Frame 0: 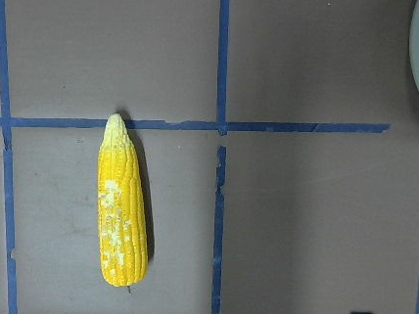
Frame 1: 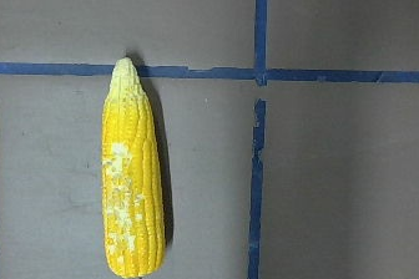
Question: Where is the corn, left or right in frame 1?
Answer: Left.

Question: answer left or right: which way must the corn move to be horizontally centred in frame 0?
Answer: Right.

